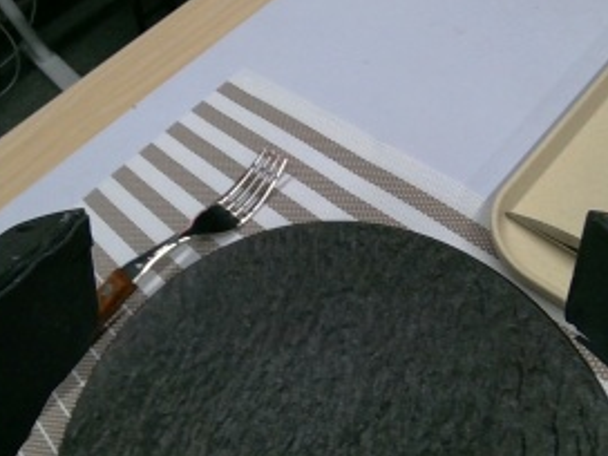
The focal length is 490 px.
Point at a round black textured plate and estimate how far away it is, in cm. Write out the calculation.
Pixel: (338, 365)
Edge pixels: (106, 357), (577, 357)
Apparent size = 577 - 106 = 471 px
Physical size ≈ 19.0 cm
Depth = focal length · physical size / apparent size = 490 · 19.0 / 471 = 19.8 cm
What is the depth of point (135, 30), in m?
1.49
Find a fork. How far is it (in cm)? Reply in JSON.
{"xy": [235, 206], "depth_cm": 27.1}
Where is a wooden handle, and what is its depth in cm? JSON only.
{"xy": [117, 287], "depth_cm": 23.1}
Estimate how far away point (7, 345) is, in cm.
6.6
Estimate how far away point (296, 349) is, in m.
0.21
